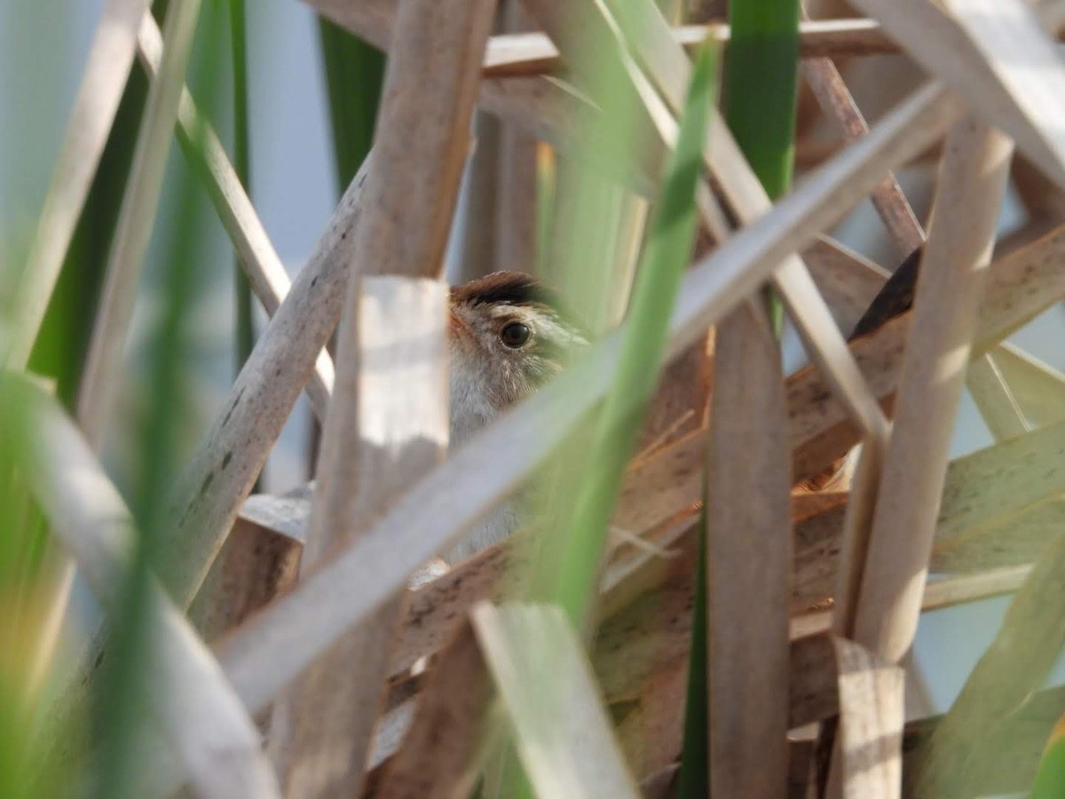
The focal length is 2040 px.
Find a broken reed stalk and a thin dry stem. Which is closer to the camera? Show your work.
Broken reed stalk: at (524, 427), depth ≈ 31.6 cm
Thin dry stem: at (931, 390), depth ≈ 37.0 cm
Depths: 31.6 < 37.0
Answer: broken reed stalk
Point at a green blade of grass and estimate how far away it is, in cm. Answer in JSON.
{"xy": [635, 352], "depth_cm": 29.5}
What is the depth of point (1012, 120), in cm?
32.5
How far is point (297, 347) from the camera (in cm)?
41.6
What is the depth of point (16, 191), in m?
0.26
